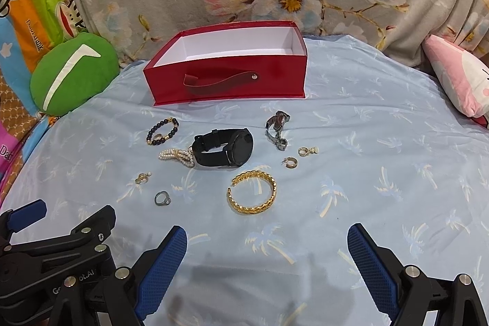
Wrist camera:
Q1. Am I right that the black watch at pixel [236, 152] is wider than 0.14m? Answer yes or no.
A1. No

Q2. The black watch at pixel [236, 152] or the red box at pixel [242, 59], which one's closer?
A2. The black watch

